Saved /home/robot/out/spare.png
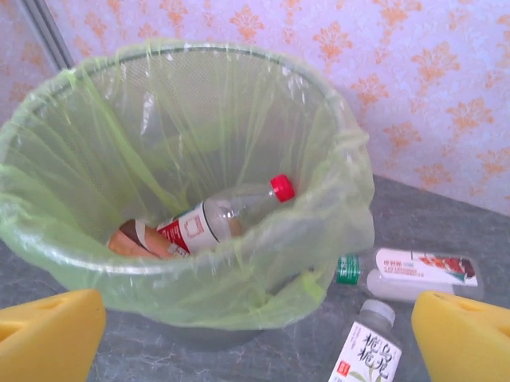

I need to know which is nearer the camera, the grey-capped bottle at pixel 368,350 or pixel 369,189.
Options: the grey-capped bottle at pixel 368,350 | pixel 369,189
pixel 369,189
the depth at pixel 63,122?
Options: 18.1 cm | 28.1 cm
28.1 cm
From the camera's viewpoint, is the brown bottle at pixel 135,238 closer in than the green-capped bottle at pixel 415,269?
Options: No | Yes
Yes
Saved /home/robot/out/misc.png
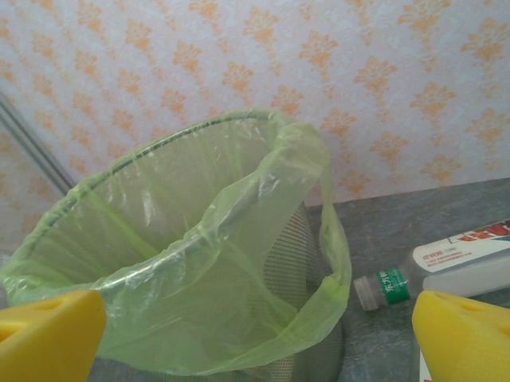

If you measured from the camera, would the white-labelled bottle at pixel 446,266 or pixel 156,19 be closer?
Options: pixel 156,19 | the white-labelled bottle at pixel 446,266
the white-labelled bottle at pixel 446,266
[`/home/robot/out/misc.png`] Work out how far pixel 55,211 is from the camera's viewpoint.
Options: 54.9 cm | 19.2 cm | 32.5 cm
32.5 cm
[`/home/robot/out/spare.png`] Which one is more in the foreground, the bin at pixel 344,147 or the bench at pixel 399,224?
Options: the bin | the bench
the bin
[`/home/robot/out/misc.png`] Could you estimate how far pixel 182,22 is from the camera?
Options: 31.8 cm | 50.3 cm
50.3 cm
